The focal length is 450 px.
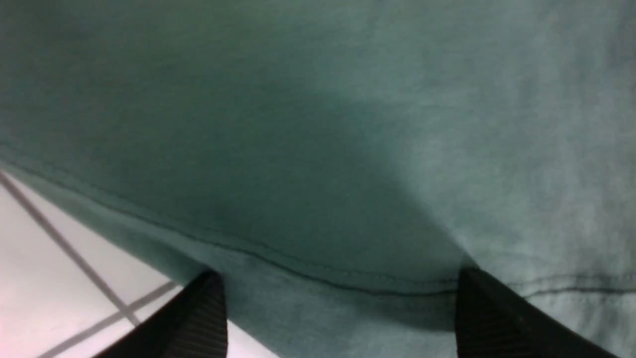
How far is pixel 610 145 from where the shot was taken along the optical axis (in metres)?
0.127

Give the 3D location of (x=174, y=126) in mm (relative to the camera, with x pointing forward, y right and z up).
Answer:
(109, -37, 15)

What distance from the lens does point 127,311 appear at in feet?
0.424

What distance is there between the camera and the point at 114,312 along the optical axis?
129 mm

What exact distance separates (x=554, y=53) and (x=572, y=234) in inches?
2.11

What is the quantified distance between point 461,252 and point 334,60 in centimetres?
6.6

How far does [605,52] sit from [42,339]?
173 millimetres

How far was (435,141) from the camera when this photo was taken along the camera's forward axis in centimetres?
11.9

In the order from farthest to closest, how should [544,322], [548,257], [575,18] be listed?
[548,257] → [575,18] → [544,322]

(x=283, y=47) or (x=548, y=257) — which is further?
(x=548, y=257)

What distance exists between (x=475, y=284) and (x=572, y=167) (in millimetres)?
50

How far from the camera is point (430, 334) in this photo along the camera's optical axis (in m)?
0.135

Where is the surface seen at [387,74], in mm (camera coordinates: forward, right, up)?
(111, 15, 28)

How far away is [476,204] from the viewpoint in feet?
0.414

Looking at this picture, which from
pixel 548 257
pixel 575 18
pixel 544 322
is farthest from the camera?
pixel 548 257

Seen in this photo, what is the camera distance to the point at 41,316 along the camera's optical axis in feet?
0.415

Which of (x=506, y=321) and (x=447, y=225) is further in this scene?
(x=447, y=225)

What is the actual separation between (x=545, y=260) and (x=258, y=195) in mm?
88

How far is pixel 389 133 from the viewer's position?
4.56 inches

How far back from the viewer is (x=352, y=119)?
113 mm

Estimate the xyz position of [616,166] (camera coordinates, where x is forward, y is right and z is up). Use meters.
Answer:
(0.129, 0.083, 0.006)

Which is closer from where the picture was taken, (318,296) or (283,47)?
(283,47)

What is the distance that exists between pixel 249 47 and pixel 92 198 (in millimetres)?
53
